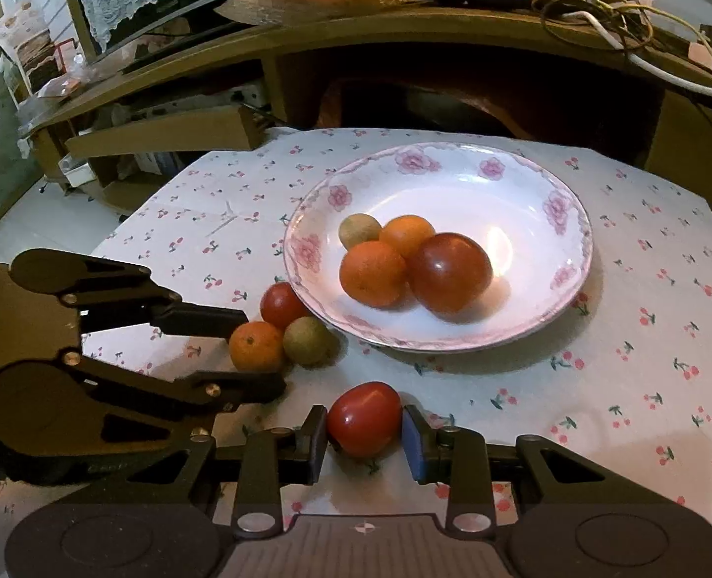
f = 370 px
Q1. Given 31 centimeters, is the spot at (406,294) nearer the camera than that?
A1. yes

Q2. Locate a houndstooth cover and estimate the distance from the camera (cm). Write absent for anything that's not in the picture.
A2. absent

